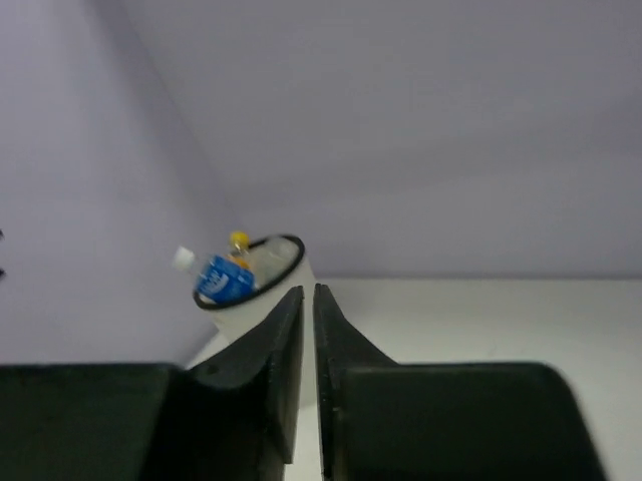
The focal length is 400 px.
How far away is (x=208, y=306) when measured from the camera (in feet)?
1.887

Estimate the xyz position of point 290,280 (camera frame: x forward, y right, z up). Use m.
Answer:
(0.581, -0.047, -0.054)

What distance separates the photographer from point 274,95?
80.4cm

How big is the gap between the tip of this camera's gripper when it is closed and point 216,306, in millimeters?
448

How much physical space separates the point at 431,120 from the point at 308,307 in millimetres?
368

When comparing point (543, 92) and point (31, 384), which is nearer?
point (31, 384)

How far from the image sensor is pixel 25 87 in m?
0.713

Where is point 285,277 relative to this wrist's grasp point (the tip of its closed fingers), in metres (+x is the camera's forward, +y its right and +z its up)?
(0.424, -0.049, -0.029)

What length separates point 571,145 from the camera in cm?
56.5

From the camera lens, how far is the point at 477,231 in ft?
2.371

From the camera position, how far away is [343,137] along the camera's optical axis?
0.771m

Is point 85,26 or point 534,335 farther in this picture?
point 85,26

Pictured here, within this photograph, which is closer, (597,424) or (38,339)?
(597,424)

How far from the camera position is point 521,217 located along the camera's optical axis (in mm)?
664

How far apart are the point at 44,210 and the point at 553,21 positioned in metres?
0.874

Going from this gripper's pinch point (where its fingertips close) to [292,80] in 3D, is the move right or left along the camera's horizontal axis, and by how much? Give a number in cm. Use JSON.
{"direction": "left", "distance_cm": 5.4}

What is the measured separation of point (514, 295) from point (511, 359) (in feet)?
0.497

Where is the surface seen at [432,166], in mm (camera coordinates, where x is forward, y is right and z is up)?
(702, 195, 136)

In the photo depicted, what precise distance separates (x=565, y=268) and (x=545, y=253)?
41mm

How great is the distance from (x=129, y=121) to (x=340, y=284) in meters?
0.600

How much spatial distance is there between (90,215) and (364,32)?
2.055 feet

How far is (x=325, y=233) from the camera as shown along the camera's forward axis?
94.6cm

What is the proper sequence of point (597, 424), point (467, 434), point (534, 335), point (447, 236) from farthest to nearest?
point (447, 236)
point (534, 335)
point (597, 424)
point (467, 434)

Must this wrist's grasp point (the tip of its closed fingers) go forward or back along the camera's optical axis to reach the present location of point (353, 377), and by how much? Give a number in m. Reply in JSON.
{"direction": "back", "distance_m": 0.116}

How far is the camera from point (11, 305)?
68.8 cm

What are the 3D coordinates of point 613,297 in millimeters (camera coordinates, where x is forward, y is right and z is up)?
(610, 452, -84)

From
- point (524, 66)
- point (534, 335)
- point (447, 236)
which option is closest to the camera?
point (524, 66)
